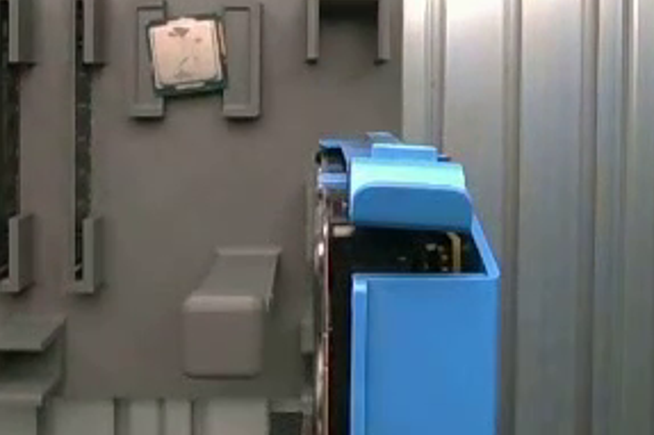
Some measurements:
[request] Please work out how wide the small chip at x=187, y=46 is. Measure in mm.
[reply] about 36 millimeters
